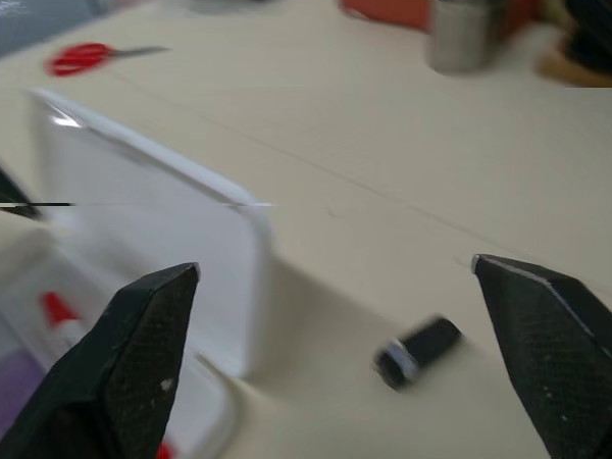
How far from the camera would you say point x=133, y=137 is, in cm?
Around 19.1 centimetres
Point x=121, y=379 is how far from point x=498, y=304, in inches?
Around 3.1 inches
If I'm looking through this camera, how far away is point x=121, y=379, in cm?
Around 6.0 centimetres
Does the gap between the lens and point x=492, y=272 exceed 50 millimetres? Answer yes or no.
Yes
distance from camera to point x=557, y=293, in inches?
Around 2.8 inches
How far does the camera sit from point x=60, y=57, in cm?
Around 60.0 centimetres
